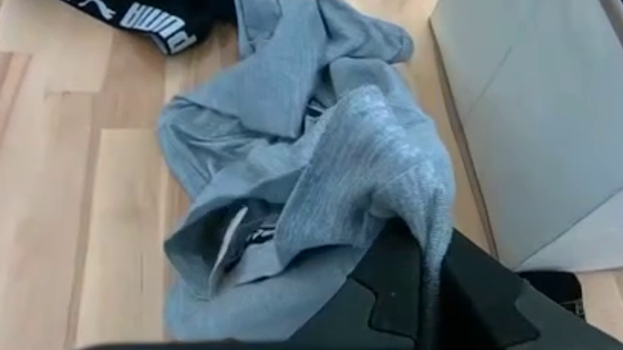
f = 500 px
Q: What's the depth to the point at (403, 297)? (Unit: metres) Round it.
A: I'd say 0.07 m.
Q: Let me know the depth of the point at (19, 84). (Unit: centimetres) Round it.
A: I'd say 41 cm.
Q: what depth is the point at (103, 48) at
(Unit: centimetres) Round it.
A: Maybe 44 cm.
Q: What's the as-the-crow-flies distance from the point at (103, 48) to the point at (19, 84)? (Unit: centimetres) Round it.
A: Straight line: 7 cm.
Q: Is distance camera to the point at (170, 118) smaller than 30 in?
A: yes
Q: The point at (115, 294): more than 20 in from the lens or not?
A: no
